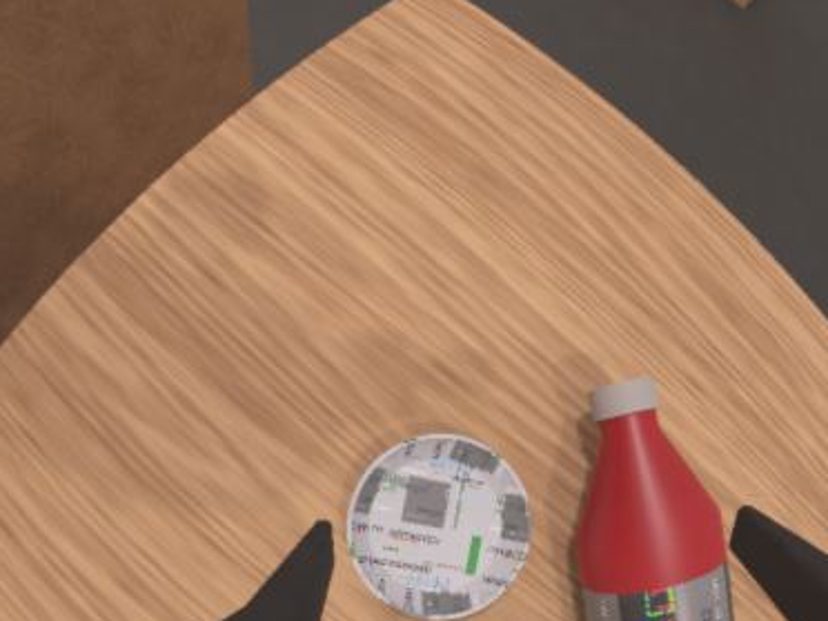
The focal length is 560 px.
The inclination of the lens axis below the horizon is 69 degrees.
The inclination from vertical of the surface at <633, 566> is 43 degrees.
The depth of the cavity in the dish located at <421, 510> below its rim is 0.4 inches.
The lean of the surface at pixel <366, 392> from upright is 90 degrees.
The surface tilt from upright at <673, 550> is 72 degrees.
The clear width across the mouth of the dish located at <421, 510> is 2.9 inches.
